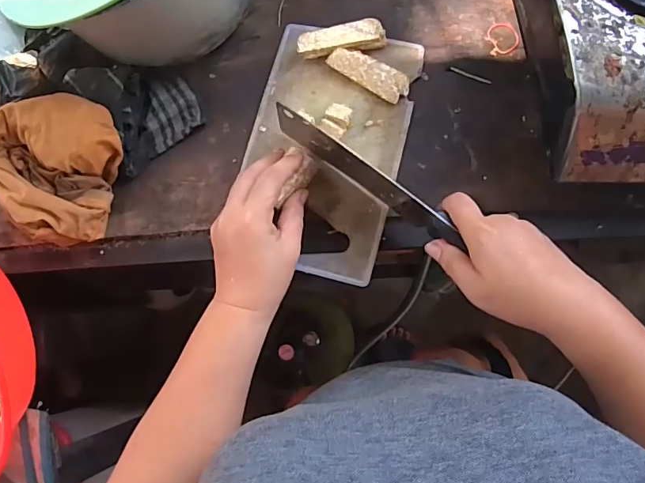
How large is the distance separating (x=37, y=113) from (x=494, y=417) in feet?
1.507

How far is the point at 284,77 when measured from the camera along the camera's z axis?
1.503 feet

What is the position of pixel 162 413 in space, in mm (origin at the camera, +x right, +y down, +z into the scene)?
(-122, 131, 341)

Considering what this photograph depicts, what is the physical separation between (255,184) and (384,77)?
16.2 centimetres

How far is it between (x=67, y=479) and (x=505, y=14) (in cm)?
77.3

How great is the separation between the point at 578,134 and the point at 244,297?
286 millimetres

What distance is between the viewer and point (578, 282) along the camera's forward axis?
290 millimetres

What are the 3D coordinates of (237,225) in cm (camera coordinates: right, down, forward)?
(-6.4, -1.3, 36.4)

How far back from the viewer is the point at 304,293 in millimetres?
1091

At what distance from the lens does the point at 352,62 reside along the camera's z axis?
0.433m

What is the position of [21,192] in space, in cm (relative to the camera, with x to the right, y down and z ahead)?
(-29.4, -5.1, 41.0)

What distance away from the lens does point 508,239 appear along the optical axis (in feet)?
1.022

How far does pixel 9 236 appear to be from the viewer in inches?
19.22

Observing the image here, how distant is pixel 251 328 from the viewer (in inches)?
14.65

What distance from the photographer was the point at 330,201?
0.437m

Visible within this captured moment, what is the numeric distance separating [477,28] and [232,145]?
272mm

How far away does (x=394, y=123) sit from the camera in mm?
435
